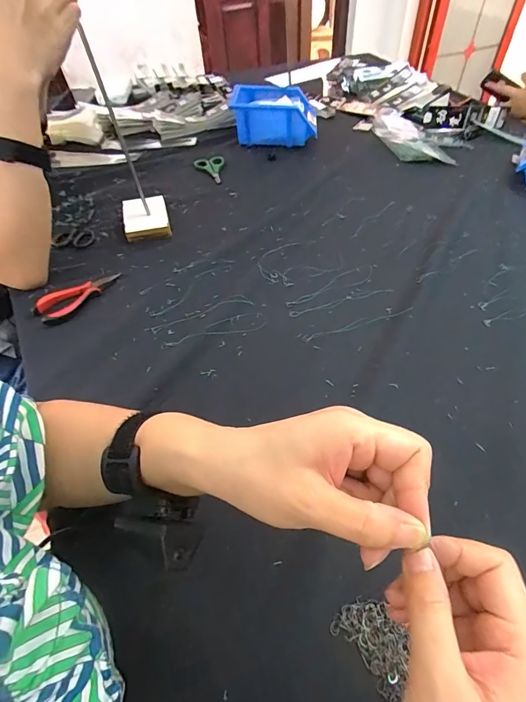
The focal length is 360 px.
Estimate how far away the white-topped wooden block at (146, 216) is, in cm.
61.7
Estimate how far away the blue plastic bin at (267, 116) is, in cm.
81.9
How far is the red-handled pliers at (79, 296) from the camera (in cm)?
50.9
